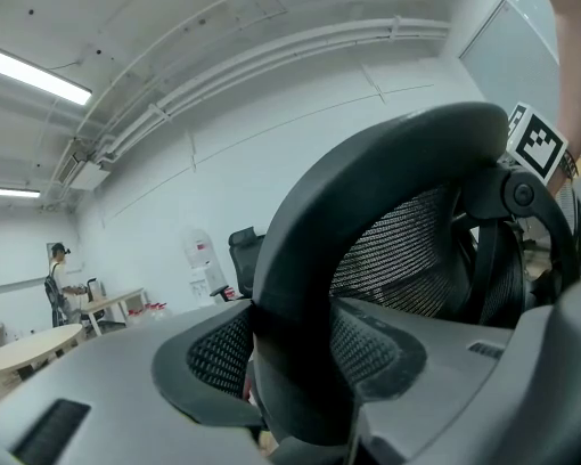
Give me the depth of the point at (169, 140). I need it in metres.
3.04 metres, roughly.
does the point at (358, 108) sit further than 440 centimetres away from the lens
No
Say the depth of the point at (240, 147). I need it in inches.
I'd estimate 108 inches.
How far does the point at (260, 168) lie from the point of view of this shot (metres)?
I'd estimate 2.68 metres.
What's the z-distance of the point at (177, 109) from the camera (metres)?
I'd estimate 2.32 metres.
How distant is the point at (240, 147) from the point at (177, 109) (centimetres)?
It comes to 143 centimetres.
